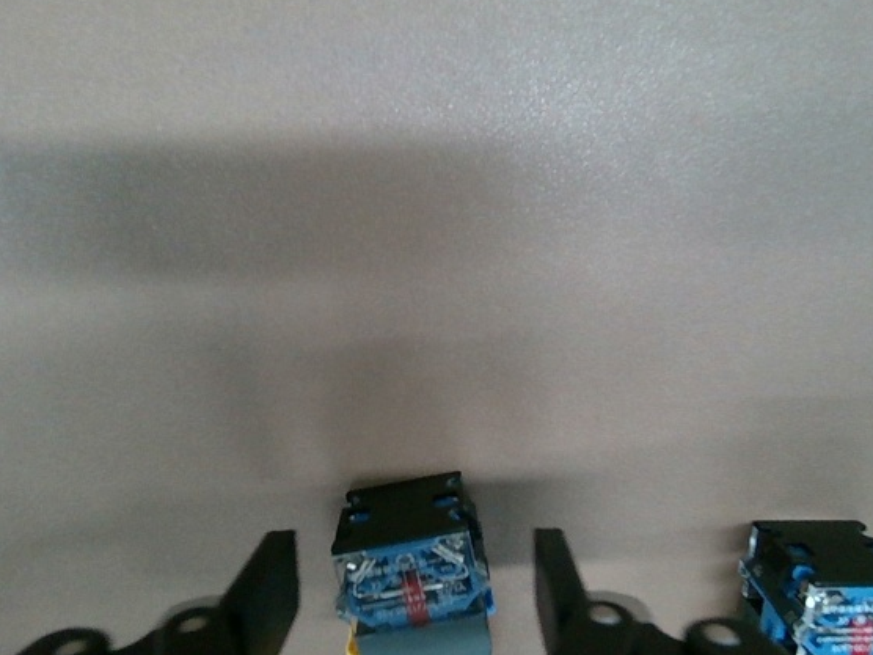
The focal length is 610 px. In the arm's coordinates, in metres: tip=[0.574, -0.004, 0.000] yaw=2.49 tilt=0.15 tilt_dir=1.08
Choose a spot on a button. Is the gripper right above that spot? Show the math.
Button: pixel (412, 583)
Spot straight below the gripper: (414, 555)
Gap right in the picture ≈ 0.000 m
Gap up in the picture ≈ 0.007 m (measured in the arm's xy plane; from this camera angle, the point appears below the landing spot)
Picture right, in the arm's axes = (cos(yaw), sin(yaw)) = (cos(2.49), sin(2.49)) = (-0.795, 0.606)
Picture up, in the arm's axes = (-sin(yaw), cos(yaw)) = (-0.606, -0.795)
Move = gap right × picture right + gap up × picture up = 0.000 × (-0.795, 0.606) + 0.007 × (-0.606, -0.795) = (-0.004, -0.006) m
Target = tip + move = (0.574, -0.004) + (-0.004, -0.006) = (0.570, -0.010) m
Distance to move = √((-0.004)² + (-0.006)²) = 0.007 m
Lined up (within 0.02 m)? 0.007 < 0.02, so yes
